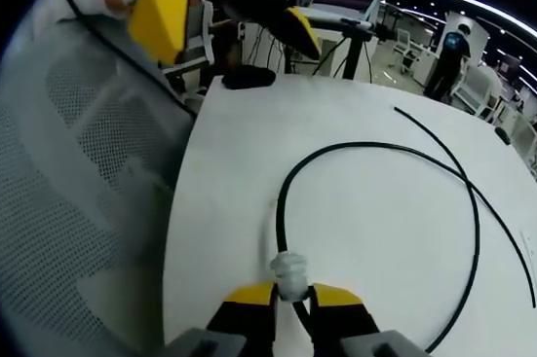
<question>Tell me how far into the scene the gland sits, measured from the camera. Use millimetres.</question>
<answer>118 mm</answer>
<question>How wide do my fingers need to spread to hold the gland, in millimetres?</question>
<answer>21 mm</answer>
